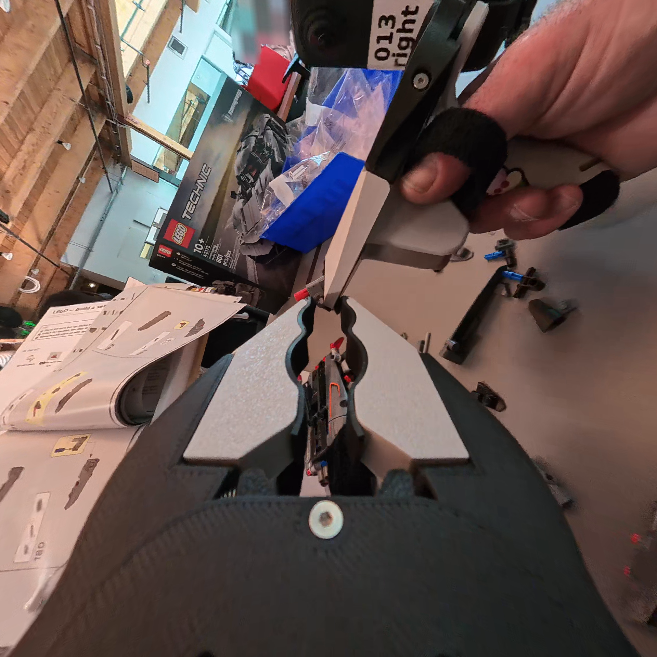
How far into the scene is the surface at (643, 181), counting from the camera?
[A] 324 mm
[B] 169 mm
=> [B]
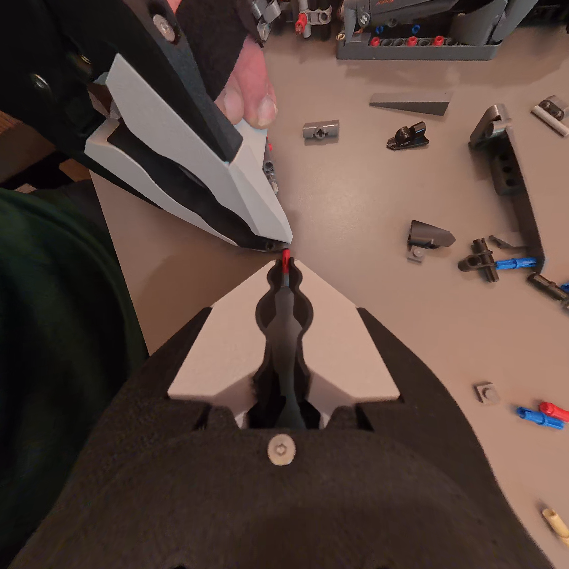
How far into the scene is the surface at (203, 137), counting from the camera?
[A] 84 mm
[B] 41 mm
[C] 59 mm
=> [A]
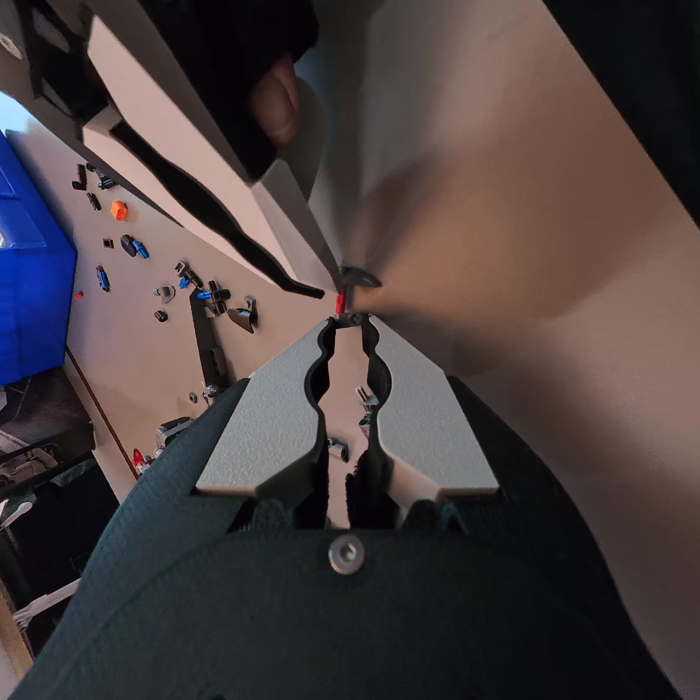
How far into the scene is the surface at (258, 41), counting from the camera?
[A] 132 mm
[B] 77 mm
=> [B]
